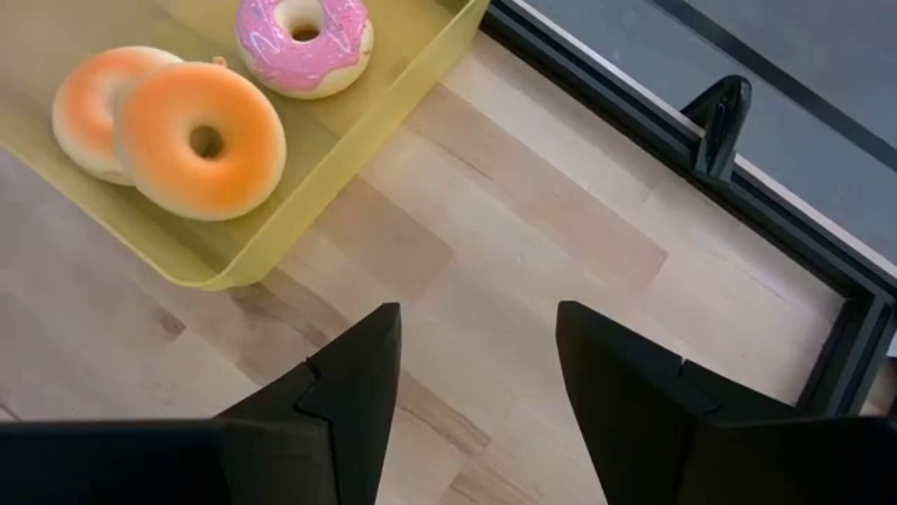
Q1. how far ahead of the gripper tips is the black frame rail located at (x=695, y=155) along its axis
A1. 210 mm

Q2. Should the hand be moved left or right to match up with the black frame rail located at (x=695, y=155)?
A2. right

